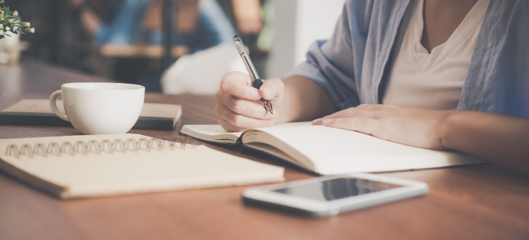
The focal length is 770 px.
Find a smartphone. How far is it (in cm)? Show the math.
Pixel: (333, 194)
Opposite edges: (242, 198), (428, 187)
Span in pixels = sqrt((428 - 242)**2 + (198 - 187)**2) = 186 px
Real span ~ 14.6 cm
Depth = focal length * real span / span in pixels = 770 * 14.6 / 186 = 60.4 cm
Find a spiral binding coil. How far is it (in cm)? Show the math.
Pixel: (97, 146)
Opposite edges: (5, 151), (194, 142)
Span in pixels = sqrt((194 - 5)**2 + (151 - 142)**2) = 189 px
Real span ~ 17.4 cm
Depth = focal length * real span / span in pixels = 770 * 17.4 / 189 = 70.9 cm
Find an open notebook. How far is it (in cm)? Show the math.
Pixel: (332, 149)
Opposite edges: (181, 130), (480, 161)
Span in pixels = sqrt((480 - 181)**2 + (161 - 130)**2) = 301 px
Real span ~ 28.7 cm
Depth = focal length * real span / span in pixels = 770 * 28.7 / 301 = 73.4 cm
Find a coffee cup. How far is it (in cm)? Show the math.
Pixel: (99, 106)
Opposite edges: (49, 105), (142, 107)
Span in pixels = sqrt((142 - 49)**2 + (107 - 105)**2) = 93 px
Real span ~ 9.8 cm
Depth = focal length * real span / span in pixels = 770 * 9.8 / 93 = 81.1 cm
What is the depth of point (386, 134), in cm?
79.8
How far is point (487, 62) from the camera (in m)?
0.90
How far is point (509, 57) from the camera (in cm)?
87.9
